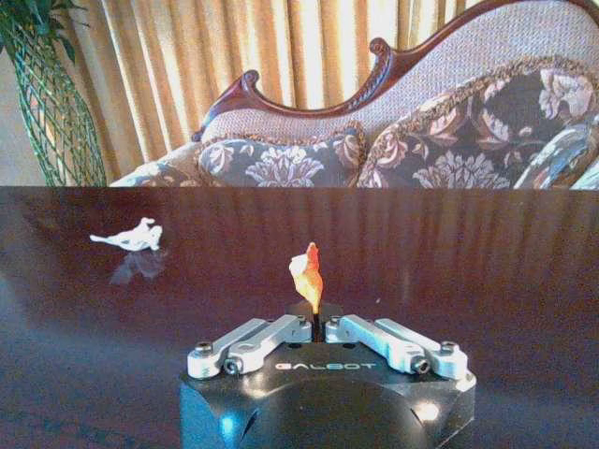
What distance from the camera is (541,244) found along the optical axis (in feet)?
1.08

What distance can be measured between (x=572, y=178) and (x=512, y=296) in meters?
0.81

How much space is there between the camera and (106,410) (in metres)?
0.22

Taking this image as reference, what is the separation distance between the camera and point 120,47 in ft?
7.28

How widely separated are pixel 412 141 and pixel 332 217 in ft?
3.28

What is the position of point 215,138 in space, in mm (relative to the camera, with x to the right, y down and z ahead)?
(-337, -371, 1542)

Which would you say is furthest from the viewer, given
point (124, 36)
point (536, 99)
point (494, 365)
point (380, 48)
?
point (124, 36)

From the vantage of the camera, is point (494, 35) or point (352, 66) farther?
point (352, 66)

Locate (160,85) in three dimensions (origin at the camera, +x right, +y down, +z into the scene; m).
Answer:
(-0.842, -0.880, 2.266)

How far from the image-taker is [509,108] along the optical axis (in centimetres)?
117.1

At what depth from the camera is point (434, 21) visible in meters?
1.78

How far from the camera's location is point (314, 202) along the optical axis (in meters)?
0.46

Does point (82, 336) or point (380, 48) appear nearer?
point (82, 336)

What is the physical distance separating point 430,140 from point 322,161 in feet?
1.30

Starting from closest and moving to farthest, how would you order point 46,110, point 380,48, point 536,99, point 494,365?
point 494,365 < point 536,99 < point 380,48 < point 46,110

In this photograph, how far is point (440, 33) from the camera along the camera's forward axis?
54.92 inches

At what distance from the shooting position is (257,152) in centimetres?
148.3

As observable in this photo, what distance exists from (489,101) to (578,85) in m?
0.25

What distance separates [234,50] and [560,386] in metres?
2.24

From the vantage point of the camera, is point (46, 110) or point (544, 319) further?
point (46, 110)

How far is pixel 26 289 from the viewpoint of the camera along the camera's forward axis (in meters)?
0.35

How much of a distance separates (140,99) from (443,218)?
7.897 feet

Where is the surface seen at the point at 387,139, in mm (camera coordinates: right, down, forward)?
(335, -315, 1326)
